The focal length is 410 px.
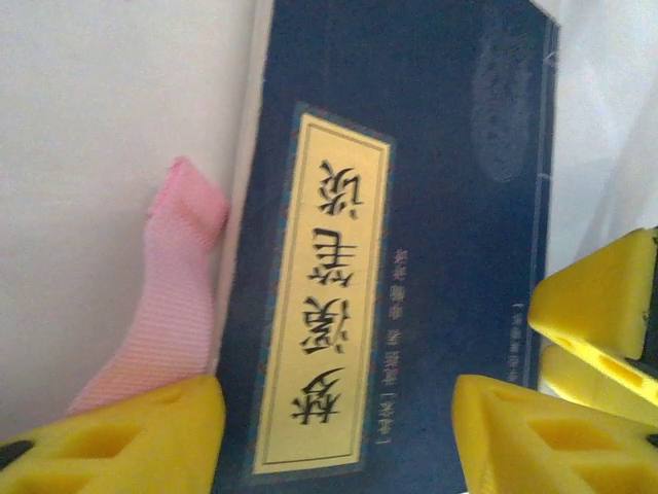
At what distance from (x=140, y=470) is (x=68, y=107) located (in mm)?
77

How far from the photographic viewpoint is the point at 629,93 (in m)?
0.219

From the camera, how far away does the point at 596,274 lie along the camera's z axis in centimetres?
10.6

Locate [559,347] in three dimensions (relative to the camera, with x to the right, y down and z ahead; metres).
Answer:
(0.093, 0.041, 0.162)

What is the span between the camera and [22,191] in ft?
0.278

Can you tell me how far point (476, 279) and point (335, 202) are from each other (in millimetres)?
62

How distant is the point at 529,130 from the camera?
0.157 meters

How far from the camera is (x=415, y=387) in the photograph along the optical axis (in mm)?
122

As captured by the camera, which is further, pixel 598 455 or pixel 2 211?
pixel 2 211

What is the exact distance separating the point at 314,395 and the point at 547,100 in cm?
14.8

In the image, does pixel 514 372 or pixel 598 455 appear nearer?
pixel 598 455

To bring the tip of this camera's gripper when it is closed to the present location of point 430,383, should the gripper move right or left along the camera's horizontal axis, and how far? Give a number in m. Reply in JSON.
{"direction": "right", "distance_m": 0.030}

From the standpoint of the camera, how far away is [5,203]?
0.083 meters

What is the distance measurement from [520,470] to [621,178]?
0.207 metres

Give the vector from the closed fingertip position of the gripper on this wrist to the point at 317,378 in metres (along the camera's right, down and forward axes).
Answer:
(-0.005, -0.001, 0.010)

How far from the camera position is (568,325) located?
0.355 ft

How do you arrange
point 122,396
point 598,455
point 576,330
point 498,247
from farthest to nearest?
1. point 498,247
2. point 576,330
3. point 122,396
4. point 598,455

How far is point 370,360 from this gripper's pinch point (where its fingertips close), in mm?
22

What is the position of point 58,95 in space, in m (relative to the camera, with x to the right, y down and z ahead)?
(-0.060, -0.033, 0.088)

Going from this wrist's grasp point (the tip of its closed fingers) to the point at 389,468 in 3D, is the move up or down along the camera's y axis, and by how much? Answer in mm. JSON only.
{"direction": "down", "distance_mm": 29}

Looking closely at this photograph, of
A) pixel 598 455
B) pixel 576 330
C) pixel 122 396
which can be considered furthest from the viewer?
pixel 576 330

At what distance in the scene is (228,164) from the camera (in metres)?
0.107

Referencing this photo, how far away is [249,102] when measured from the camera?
0.338 feet

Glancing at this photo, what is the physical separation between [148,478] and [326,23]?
11.1cm

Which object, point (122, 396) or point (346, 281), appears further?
point (346, 281)

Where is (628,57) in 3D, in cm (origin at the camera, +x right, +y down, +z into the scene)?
(16.4, -10.4, 22.0)

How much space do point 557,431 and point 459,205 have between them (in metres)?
0.079
